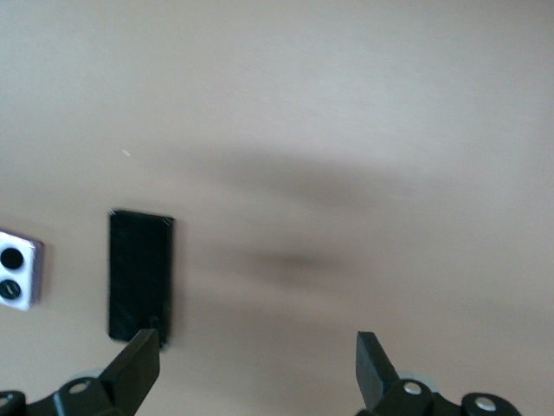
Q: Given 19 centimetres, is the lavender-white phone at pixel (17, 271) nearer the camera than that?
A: Nope.
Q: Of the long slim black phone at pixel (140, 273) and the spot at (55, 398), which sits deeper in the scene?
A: The long slim black phone at pixel (140, 273), by depth.
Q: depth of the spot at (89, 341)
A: Depth: 40.9 centimetres.
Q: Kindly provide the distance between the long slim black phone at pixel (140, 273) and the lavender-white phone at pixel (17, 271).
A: The distance is about 15.1 centimetres.
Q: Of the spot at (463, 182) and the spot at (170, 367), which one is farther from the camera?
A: The spot at (170, 367) lies farther out.
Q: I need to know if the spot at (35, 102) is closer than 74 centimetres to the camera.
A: Yep.
